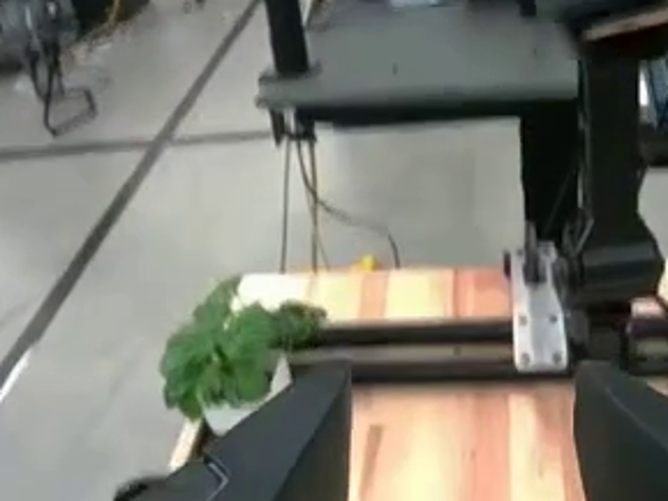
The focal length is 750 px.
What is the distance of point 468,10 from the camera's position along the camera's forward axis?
110.2 centimetres

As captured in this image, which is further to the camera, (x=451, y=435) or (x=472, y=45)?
(x=472, y=45)

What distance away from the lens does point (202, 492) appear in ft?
0.22

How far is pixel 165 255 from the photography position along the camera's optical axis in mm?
2519

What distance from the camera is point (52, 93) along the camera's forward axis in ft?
12.07

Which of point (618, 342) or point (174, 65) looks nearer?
point (618, 342)

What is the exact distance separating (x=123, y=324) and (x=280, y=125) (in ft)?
4.48

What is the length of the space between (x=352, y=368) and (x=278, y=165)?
7.116ft

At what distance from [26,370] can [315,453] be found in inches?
90.09

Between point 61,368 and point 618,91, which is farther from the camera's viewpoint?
point 61,368

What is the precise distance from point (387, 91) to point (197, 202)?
1.90m

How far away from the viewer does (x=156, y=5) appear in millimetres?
4694

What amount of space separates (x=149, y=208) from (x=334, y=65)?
6.150 ft

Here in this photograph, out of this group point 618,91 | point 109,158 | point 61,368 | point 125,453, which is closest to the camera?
point 618,91

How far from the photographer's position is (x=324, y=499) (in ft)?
0.27

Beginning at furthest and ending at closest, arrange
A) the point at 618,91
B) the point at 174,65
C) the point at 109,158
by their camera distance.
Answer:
the point at 174,65, the point at 109,158, the point at 618,91

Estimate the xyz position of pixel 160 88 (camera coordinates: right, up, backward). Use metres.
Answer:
(-0.818, 0.771, -3.656)

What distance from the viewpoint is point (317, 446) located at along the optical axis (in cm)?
8.0

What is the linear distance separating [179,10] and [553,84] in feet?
13.28

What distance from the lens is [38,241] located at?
273.4 cm

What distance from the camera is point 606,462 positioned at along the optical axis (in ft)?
0.29

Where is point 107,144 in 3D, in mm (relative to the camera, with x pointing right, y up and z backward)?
(-952, 450, -3263)

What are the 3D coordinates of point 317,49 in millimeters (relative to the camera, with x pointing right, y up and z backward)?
(-21, 287, -1078)
